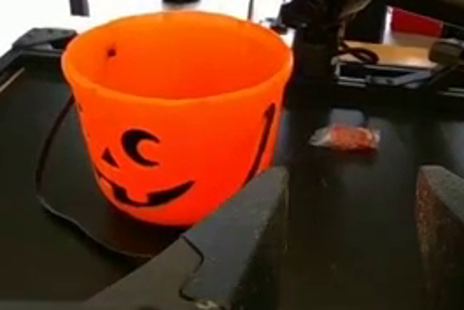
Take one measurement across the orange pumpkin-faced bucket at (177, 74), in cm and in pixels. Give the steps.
Real size ~ 15.5 cm
Opposite edges: (87, 142), (286, 81)
Apparent size = sqrt((286 - 87)**2 + (142 - 81)**2) = 208 px
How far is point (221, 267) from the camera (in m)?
0.068
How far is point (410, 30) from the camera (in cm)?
103.8
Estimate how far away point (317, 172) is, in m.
0.545
